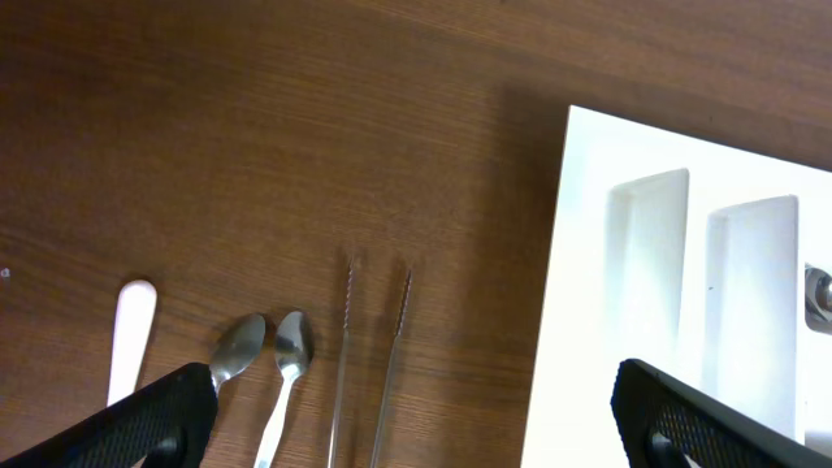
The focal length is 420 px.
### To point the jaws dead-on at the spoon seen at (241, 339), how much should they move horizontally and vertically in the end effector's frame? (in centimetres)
Move the gripper 11.3 cm left and 10.7 cm down.

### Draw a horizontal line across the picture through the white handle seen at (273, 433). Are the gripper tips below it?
No.

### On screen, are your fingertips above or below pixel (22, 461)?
The fingertips appear above pixel (22, 461) in the image.

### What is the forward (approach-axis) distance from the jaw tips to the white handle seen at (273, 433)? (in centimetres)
About 11.3 cm.

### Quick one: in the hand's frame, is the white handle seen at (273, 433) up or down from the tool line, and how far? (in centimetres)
Go 15.9 cm down.

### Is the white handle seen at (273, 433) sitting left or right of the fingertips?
It's left for the white handle seen at (273, 433).

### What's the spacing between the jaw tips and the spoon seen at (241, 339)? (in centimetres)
21.0 cm in a straight line.

